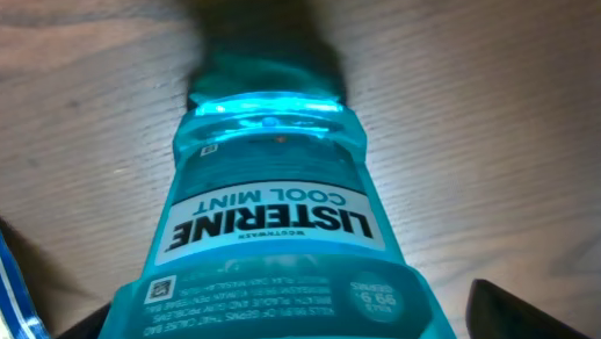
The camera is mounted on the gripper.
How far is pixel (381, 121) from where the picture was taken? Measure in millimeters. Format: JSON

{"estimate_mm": 182}

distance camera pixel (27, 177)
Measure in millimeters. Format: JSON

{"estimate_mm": 177}

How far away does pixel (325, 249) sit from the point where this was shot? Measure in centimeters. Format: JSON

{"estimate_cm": 7.8}

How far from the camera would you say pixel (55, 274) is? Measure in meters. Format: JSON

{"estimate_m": 0.209}

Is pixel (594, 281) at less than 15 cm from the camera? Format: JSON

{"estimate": false}

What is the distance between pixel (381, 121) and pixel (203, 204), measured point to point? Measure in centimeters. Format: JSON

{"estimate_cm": 11.2}

